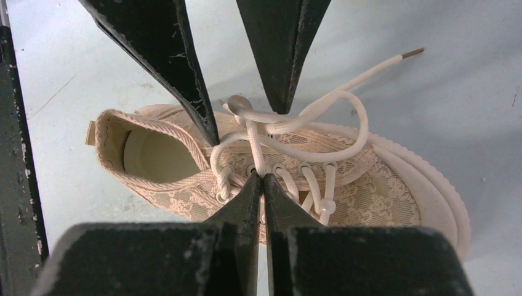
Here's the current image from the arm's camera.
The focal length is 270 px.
Which side of the thin dark scratch at x=42, y=107, left or right in the camera view, faces away from the shoe at x=357, y=181?
=> left
To push the shoe at x=357, y=181 off the farther of the photo's left and right edges, which side of it do I poke, right or left?
=> right
